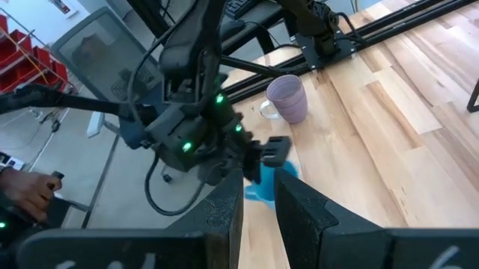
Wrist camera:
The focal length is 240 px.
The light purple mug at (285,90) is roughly 9.9 centimetres across.
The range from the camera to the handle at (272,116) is 61.0 centimetres.
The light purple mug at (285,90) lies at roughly 58.2 centimetres from the camera.
